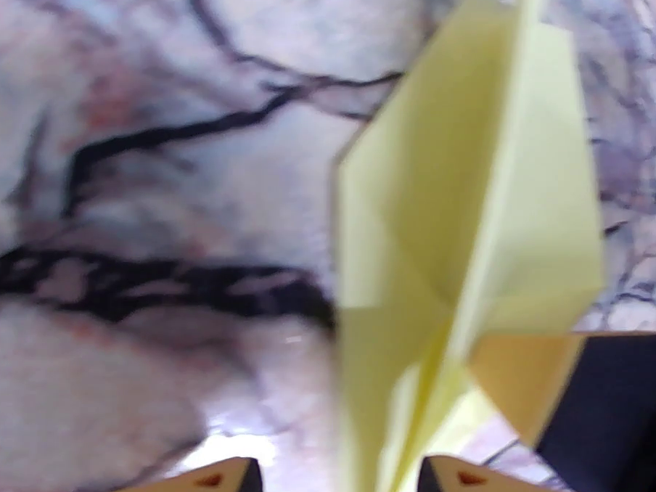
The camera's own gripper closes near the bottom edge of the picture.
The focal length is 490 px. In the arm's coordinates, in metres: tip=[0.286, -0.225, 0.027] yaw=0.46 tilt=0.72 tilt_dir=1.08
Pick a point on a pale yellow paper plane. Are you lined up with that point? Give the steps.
Pale yellow paper plane: pixel (469, 215)
Spot straight below the gripper: (263, 424)
Error right in the image ≈ 0.070 m
Error up in the image ≈ 0.048 m
Image right, in the arm's axes = (cos(yaw), sin(yaw)) = (cos(0.46), sin(0.46)) = (0.896, 0.444)
Image up, in the arm's axes = (-sin(yaw), cos(yaw)) = (-0.444, 0.896)
Move = error right * image right + error up * image up = 0.070 * (0.896, 0.444) + 0.048 * (-0.444, 0.896) = (0.041, 0.074) m
New position = tip + move = (0.286, -0.225) + (0.041, 0.074) = (0.327, -0.151) m
Length of the move = sqrt(0.041^2 + 0.074^2) = 0.085 m
Lined up (within 0.02 m)? 0.085 >= 0.02, so no
